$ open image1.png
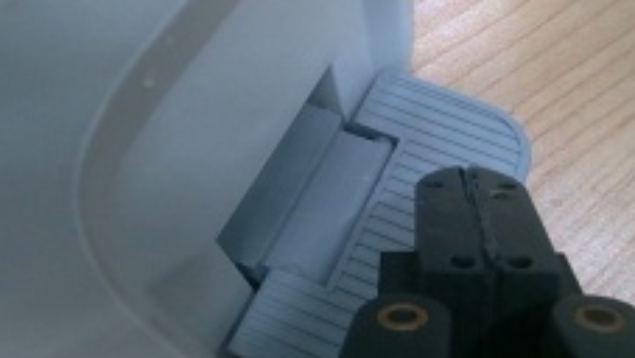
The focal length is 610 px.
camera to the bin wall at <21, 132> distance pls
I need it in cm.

6.0 cm or so.

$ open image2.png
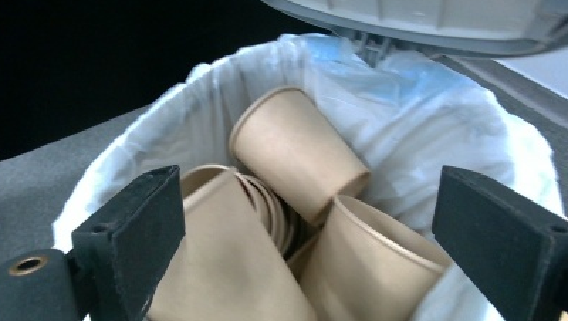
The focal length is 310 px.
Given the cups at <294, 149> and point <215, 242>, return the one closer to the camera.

That would be point <215, 242>.

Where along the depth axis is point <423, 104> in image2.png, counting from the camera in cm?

The depth is 17.8 cm.

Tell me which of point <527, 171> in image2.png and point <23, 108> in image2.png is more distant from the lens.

Farther: point <23, 108> in image2.png

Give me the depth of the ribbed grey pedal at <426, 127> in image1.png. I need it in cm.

About 13.0 cm from the camera.

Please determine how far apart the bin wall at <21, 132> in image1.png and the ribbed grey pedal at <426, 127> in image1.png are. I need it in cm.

Just about 8.7 cm.

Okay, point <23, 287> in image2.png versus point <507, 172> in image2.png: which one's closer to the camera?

Closer: point <23, 287> in image2.png

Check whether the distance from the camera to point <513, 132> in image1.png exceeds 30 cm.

no

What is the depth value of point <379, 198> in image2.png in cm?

Roughly 23.0 cm from the viewpoint.

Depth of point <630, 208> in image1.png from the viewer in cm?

Maybe 12.1 cm.

